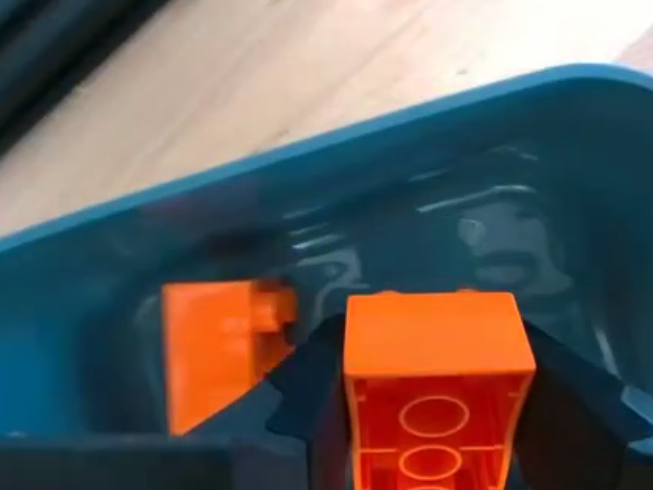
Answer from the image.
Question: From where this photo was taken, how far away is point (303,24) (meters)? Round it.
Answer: Roughly 0.16 meters from the viewpoint.

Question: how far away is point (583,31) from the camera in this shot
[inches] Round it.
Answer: 6 inches or so.

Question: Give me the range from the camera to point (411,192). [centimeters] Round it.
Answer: Somewhere near 15 centimeters.

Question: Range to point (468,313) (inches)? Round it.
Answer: Maybe 3 inches.

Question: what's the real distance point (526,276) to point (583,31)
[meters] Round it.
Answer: About 0.08 meters, straight-line.

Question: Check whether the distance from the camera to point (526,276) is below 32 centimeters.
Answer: yes

